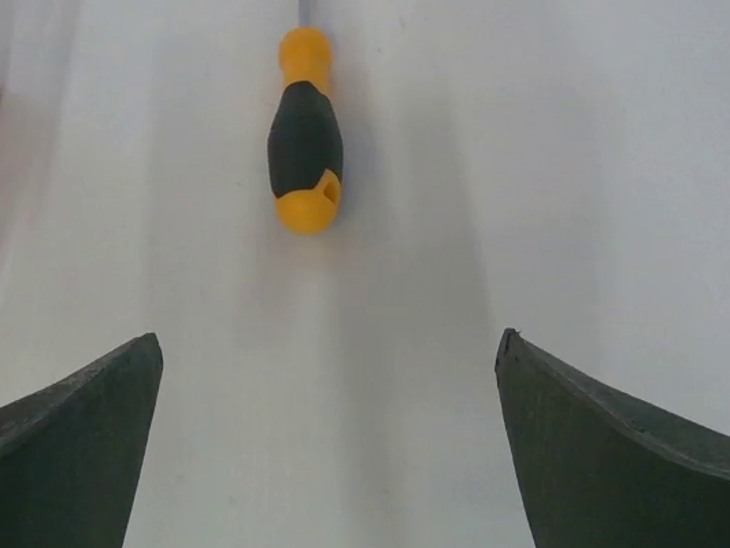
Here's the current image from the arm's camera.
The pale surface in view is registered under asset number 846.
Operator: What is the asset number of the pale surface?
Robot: The pale surface's asset number is 846.
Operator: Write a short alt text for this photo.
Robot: A yellow and black screwdriver lies on a pale surface ahead of two dark gripper fingers.
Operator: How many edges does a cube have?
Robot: 12 edges
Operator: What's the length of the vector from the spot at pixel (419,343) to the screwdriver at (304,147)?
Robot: 88 mm or so.
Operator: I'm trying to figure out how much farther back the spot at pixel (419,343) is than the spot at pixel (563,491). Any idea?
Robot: 115 mm.
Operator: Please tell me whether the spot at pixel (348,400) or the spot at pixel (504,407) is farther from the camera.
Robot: I'd go with the spot at pixel (348,400).
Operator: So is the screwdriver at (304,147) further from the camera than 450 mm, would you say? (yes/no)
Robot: No
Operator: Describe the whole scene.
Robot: A screwdriver with a yellow and black handle lies on a pale, smooth surface, with its shaft running out of the top of the view. Two dark gripper fingers reach in from the lower left and lower right corners. A sliver of something reddish is just visible at the left edge.
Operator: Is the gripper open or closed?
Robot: The gripper is open, with a wide gap between its two dark fingers.
